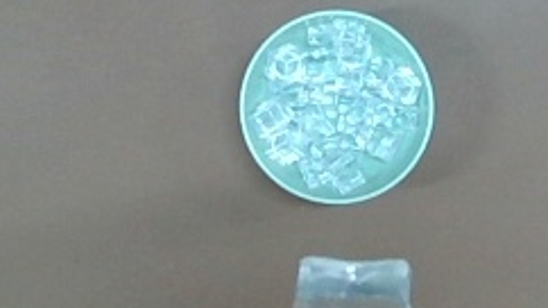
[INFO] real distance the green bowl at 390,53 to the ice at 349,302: 46.6 cm
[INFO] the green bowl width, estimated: 13.5 cm
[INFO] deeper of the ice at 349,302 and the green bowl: the green bowl
